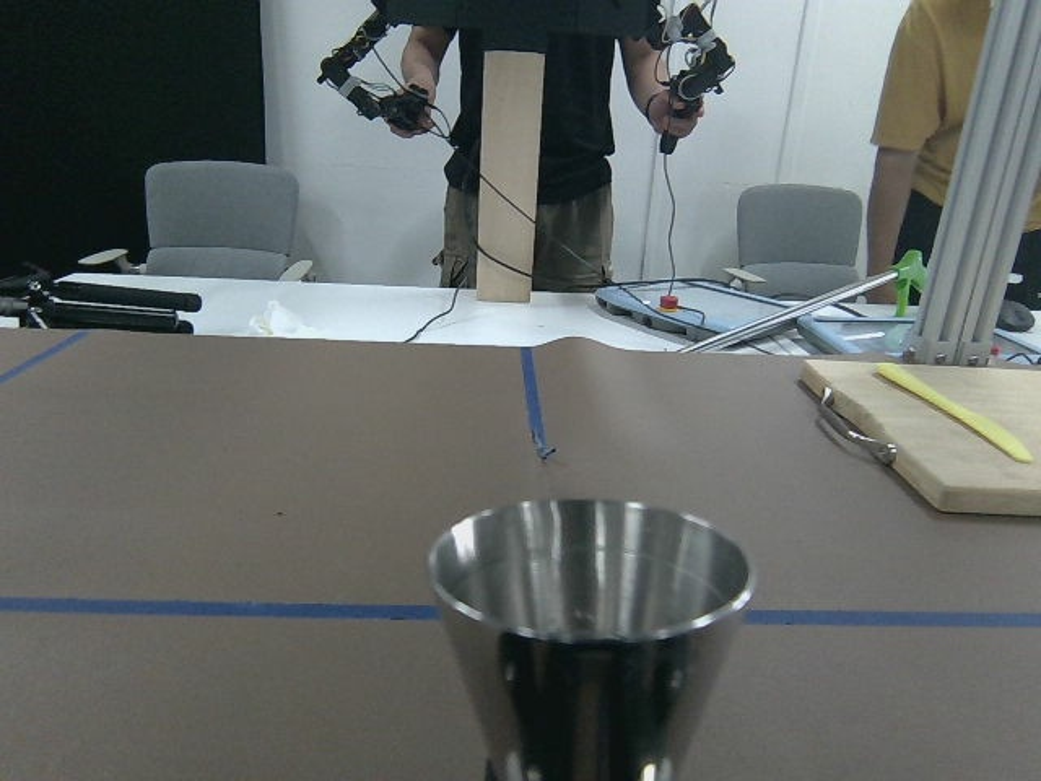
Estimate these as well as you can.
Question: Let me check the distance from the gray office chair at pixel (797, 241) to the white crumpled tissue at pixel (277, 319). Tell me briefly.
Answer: About 75.2in apart.

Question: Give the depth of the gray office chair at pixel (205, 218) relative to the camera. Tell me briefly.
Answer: 86.6in from the camera.

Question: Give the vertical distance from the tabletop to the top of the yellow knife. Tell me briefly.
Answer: It reaches 0.9in.

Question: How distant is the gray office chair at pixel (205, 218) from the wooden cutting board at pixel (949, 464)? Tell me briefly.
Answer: I'd say 85.6in.

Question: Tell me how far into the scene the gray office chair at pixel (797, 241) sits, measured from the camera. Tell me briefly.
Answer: It's roughly 96.4in from the lens.

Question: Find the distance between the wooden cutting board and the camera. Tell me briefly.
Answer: Roughly 18.1in.

